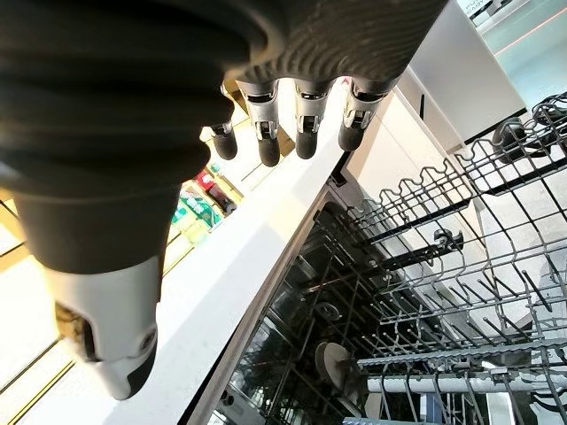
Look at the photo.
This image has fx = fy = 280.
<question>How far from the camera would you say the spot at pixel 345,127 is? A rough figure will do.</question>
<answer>168 mm</answer>
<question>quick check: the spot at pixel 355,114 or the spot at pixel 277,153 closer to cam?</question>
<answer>the spot at pixel 355,114</answer>
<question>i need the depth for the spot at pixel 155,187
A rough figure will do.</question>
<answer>62 mm</answer>
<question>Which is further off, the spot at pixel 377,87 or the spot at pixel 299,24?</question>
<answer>the spot at pixel 377,87</answer>
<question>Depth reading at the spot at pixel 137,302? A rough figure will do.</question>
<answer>71 mm</answer>
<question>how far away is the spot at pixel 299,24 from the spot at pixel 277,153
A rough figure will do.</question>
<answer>133 mm</answer>
